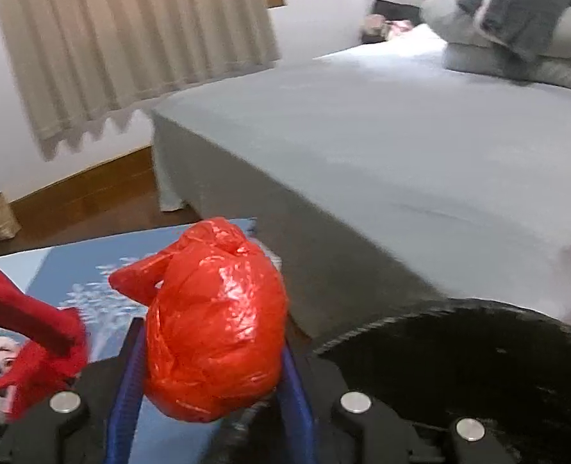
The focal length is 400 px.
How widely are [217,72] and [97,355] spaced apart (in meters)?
2.117

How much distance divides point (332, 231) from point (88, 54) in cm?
182.2

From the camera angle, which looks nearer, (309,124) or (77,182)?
(309,124)

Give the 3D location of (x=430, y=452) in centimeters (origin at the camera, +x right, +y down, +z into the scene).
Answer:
(3.3, 4.5, 6.9)

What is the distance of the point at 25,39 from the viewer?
5.066 feet

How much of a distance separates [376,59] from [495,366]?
170.2 cm

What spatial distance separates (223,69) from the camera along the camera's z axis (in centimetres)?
217.9

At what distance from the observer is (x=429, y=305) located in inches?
12.76

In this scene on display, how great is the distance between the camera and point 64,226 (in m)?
1.856

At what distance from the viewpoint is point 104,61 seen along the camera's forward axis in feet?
5.898

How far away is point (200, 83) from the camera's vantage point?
2.139 metres

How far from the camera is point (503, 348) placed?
0.966 feet

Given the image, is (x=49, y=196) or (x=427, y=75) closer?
(x=427, y=75)

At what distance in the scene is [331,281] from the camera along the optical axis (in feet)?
2.403

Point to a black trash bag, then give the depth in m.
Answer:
(497,378), 0.300 m

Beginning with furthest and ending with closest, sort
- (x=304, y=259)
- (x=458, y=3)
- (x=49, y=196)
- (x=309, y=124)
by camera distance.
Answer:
1. (x=49, y=196)
2. (x=458, y=3)
3. (x=309, y=124)
4. (x=304, y=259)

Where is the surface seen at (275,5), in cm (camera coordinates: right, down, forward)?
(-0.9, -146.9, 225.7)
